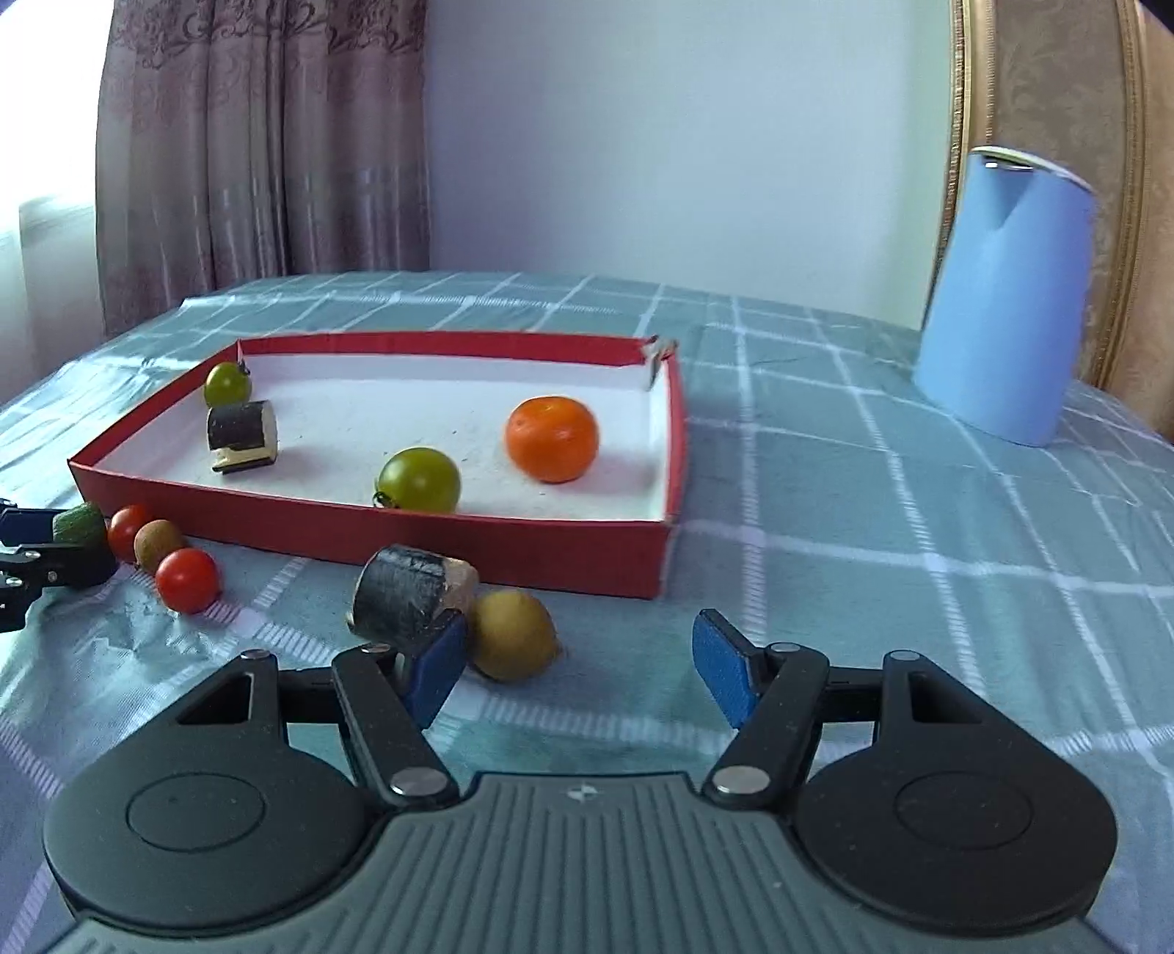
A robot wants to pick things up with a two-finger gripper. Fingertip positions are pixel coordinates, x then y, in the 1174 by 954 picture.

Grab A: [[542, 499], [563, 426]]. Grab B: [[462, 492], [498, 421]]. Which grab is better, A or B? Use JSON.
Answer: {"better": "A", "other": "slips"}

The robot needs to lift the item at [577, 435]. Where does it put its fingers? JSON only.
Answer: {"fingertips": [[482, 466], [610, 445]]}

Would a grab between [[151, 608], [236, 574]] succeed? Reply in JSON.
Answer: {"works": true}

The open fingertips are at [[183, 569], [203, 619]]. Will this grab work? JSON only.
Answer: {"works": true}

